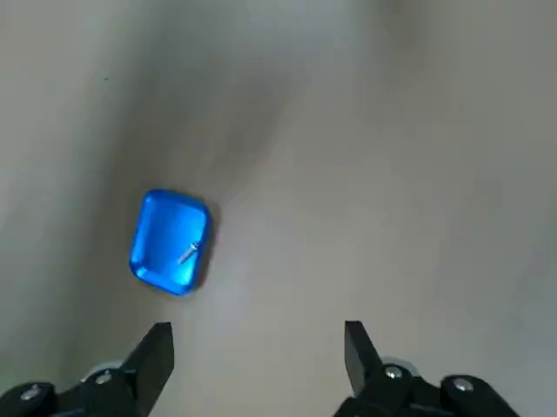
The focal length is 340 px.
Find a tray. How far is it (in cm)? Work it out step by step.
Location: (171, 242)
Endpoints: (157, 288), (184, 193)
Size in the image = √((184 - 157)² + (288 - 193)²) = 99 px
Actual size ≈ 11.1 cm
Depth = focal length · actual size / size in the image = 340 · 11.1 / 99 = 38.1 cm
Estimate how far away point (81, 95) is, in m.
0.439
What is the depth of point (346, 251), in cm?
32.4
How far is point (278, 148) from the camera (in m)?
0.347
